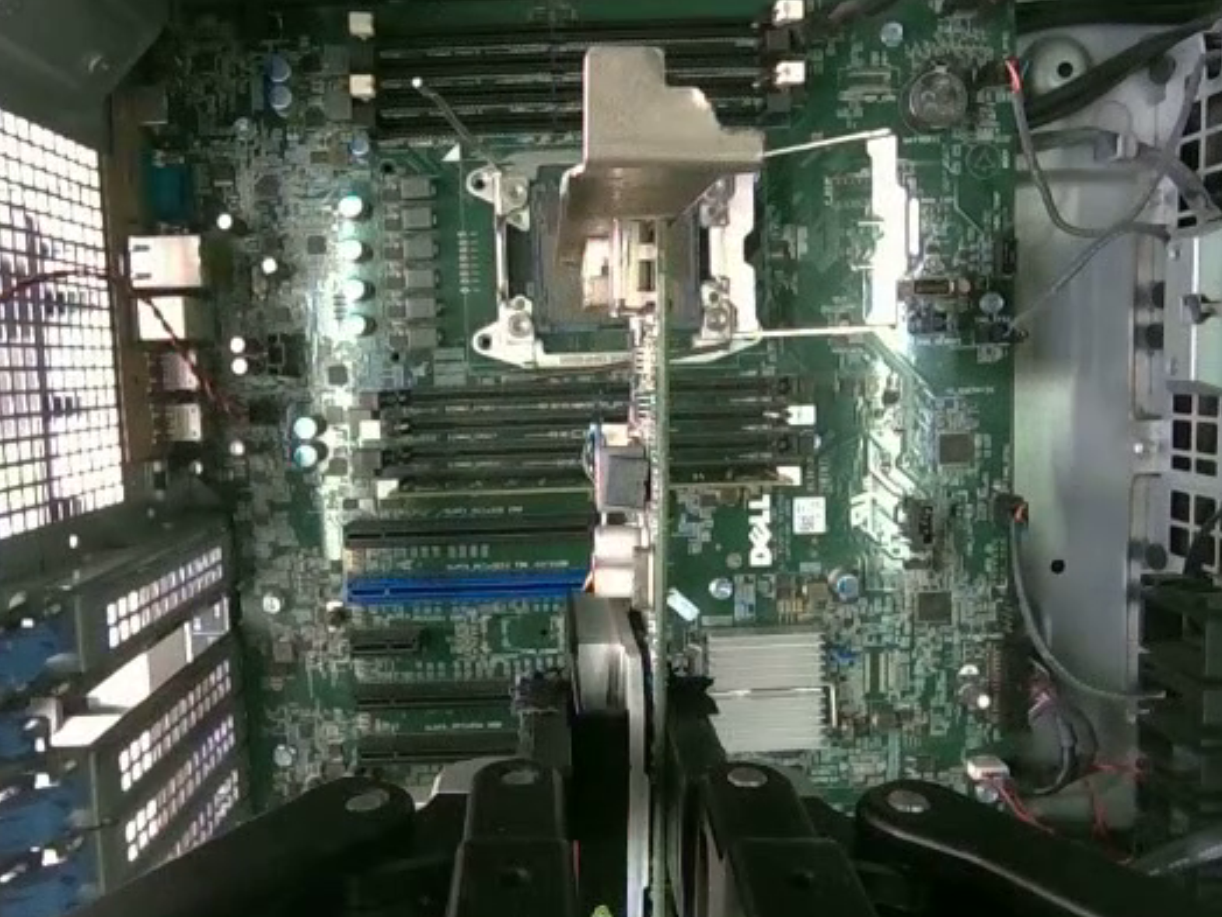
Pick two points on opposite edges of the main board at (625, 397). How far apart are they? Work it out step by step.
Actual size ~ 28.1 cm
Endpoints: (227, 397), (1010, 397)
Apparent size = 1010 - 227 = 783 px
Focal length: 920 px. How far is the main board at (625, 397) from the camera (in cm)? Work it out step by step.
Depth = focal length * actual size / apparent size = 920 * 28.1 / 783 = 33.0 cm
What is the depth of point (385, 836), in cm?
9.5
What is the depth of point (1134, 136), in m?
0.332
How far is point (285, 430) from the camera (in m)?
0.331
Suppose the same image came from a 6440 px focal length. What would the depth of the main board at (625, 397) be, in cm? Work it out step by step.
Depth = focal length * actual size / apparent size = 6440 * 28.1 / 783 = 231.1 cm
